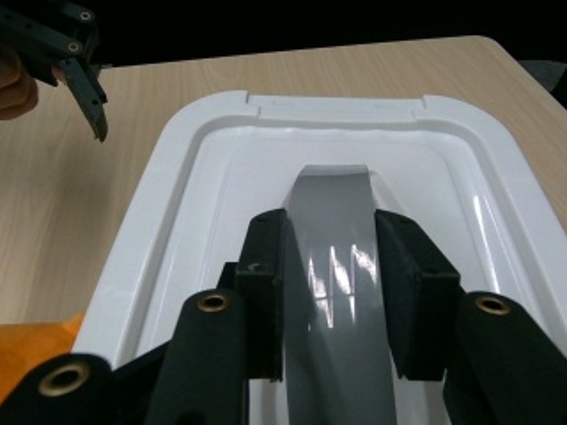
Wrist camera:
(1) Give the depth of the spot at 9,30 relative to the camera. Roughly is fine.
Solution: 21cm
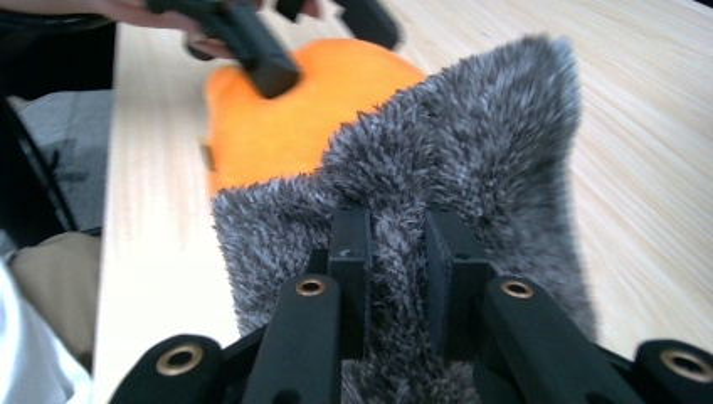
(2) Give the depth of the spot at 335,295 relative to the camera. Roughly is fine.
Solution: 7cm
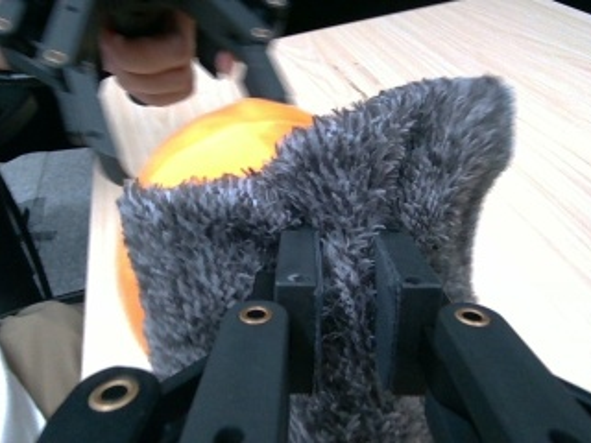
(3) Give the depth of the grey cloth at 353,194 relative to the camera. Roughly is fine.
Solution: 9cm
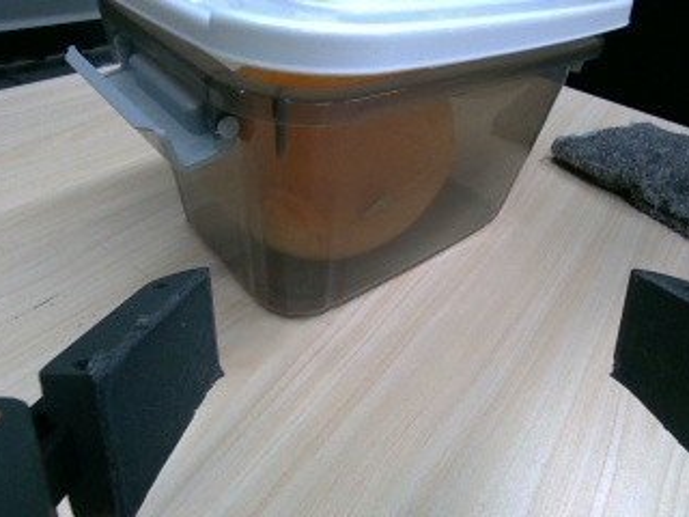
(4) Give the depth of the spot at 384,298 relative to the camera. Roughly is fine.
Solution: 26cm
